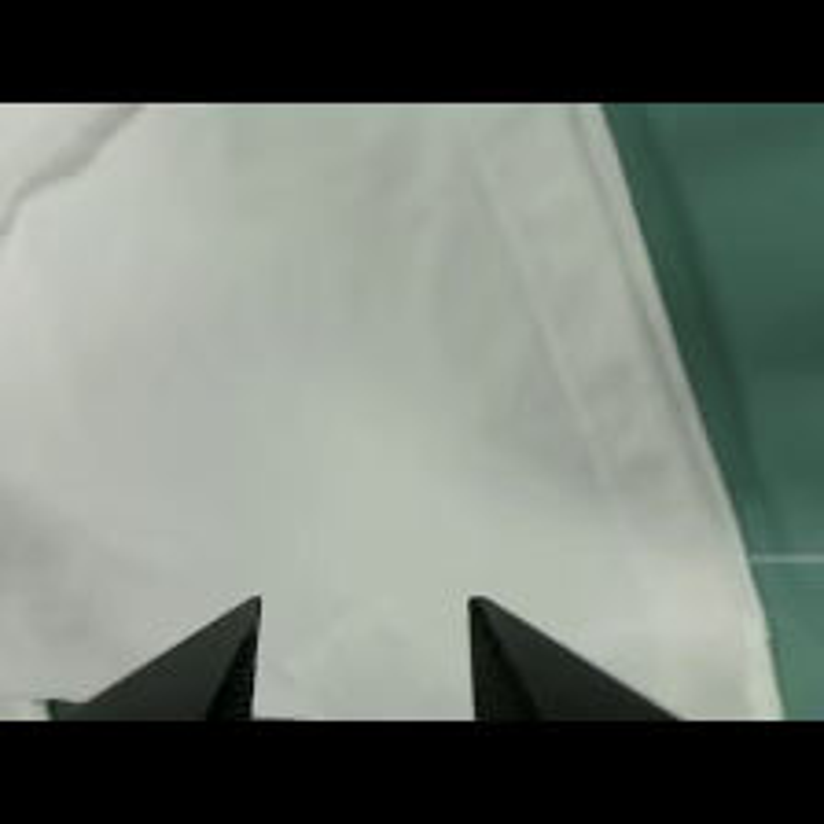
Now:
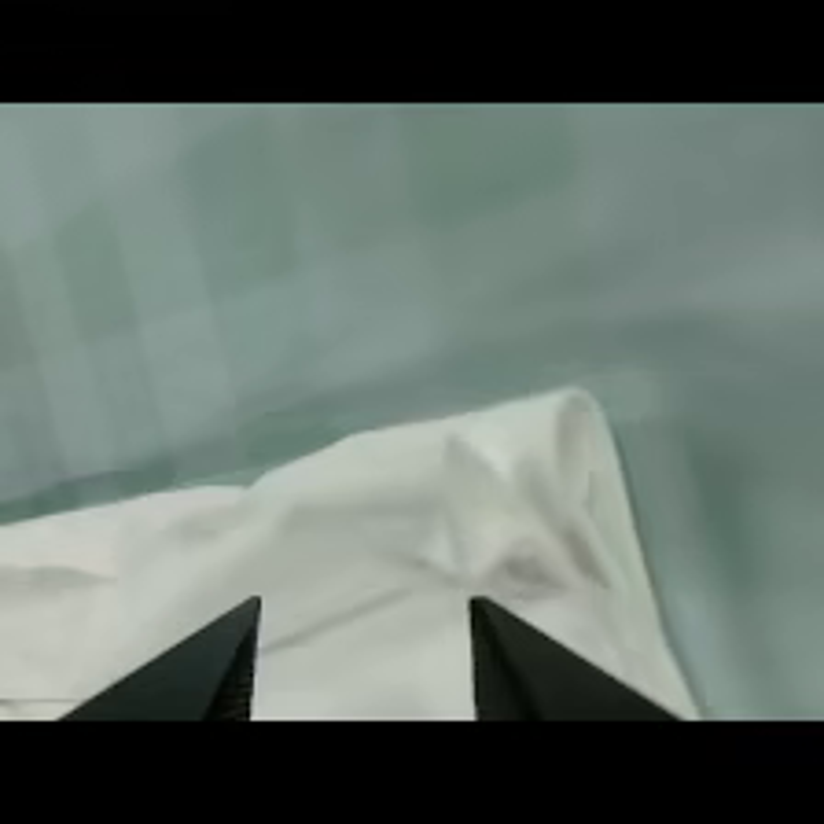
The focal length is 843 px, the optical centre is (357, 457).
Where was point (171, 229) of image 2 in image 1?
out of view
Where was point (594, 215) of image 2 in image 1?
out of view
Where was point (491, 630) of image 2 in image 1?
on the gripper
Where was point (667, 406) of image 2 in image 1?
out of view
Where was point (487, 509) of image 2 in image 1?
out of view
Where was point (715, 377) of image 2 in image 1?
out of view
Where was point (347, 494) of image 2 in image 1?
out of view
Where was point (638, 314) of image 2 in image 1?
out of view
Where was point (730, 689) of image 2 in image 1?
out of view
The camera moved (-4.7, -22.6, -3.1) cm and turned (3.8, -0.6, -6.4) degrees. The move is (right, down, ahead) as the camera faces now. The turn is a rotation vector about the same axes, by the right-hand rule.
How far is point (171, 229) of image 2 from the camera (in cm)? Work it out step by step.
Same point in image 1: out of view, so can't triangulate
Estimated depth ≈ 24.5 cm
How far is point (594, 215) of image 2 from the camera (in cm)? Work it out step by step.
Same point in image 1: out of view, so can't triangulate
Estimated depth ≈ 15.7 cm
